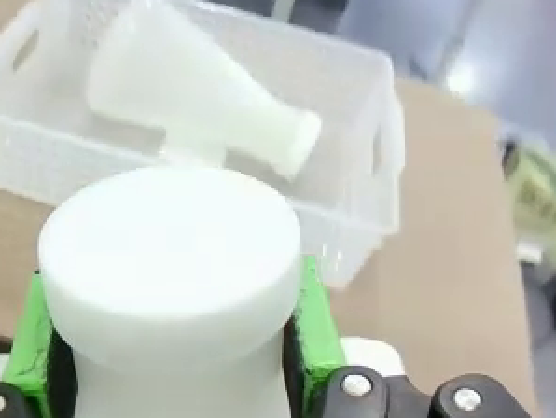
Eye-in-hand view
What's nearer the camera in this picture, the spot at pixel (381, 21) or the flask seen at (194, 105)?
the flask seen at (194, 105)
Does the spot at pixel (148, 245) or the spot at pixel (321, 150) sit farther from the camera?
the spot at pixel (321, 150)
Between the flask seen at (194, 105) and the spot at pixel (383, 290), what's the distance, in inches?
7.4 in
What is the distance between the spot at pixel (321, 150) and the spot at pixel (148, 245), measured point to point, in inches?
17.3 in
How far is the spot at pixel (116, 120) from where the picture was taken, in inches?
19.5 in
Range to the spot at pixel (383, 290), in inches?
18.6 in
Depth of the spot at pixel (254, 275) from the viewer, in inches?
4.7 in
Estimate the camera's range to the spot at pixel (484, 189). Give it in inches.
23.1 in
